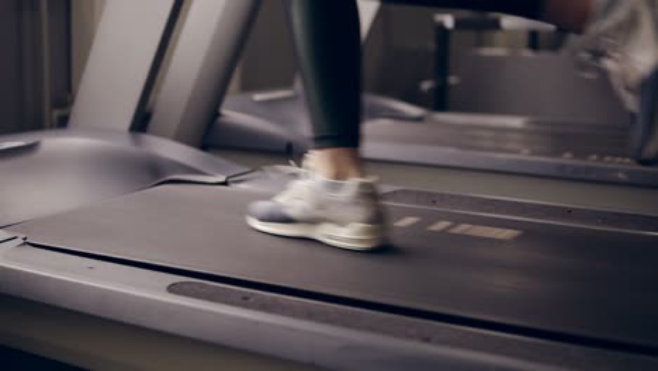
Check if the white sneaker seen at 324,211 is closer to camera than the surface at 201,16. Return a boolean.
true
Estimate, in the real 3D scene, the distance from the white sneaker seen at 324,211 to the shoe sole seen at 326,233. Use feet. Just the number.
0.2
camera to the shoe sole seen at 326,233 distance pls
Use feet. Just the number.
7.7
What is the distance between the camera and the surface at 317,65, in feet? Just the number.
7.2
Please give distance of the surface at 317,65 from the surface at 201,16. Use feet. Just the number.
3.8
